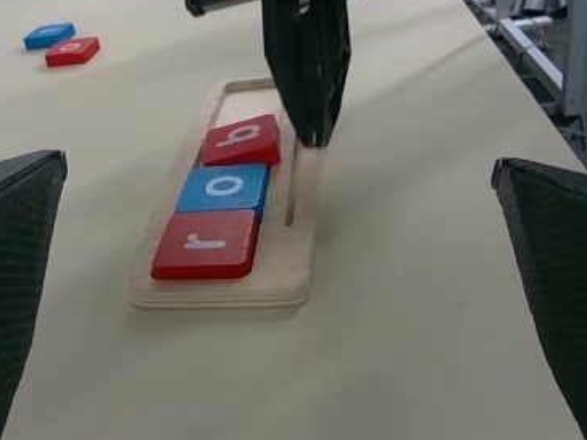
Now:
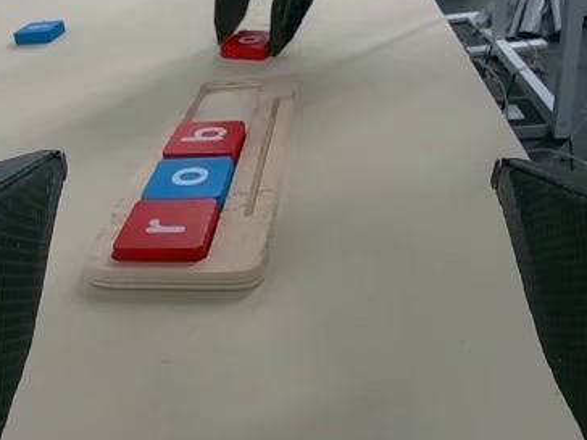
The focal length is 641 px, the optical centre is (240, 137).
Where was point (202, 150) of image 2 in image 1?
[236, 154]
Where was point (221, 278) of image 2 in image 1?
[266, 294]
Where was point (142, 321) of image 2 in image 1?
[188, 343]
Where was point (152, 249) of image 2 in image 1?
[192, 266]
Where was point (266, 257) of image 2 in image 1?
[312, 269]
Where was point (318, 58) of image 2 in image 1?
hidden
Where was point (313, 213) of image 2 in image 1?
[354, 219]
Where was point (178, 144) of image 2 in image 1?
[207, 151]
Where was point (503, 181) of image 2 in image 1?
on the gripper
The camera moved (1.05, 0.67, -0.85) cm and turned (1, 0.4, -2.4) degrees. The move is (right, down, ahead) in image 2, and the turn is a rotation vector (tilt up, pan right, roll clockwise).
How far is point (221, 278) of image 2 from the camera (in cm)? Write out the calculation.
Match in image 1: (266, 294)
Lens distortion: small
Corrected for the turn = (266, 294) rotated by (-1, -0.4, 2.4) degrees = (255, 307)
Shift in x = 255 - 221 = 34 px
Pixels from centre = 255 - 240 = 15 px
Depth = (focal length * move right - pixels from centre * move ahead) / shift = (641 * 1.05 - 15 * (-0.85)) / 34 = (673.05 - (-12.75)) / 34 = 685.8 / 34 = 20.2 cm
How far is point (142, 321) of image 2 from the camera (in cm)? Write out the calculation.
Match in image 1: (188, 343)
Lens distortion: small
Corrected for the turn = (188, 343) rotated by (-1, -0.4, 2.4) degrees = (174, 353)
Shift in x = 174 - 142 = 32 px
Pixels from centre = 174 - 240 = -66 px
Depth = (focal length * move right - pixels from centre * move ahead) / shift = (641 * 1.05 - (-66) * (-0.85)) / 32 = (673.05 - 56.1) / 32 = 616.95 / 32 = 19.3 cm
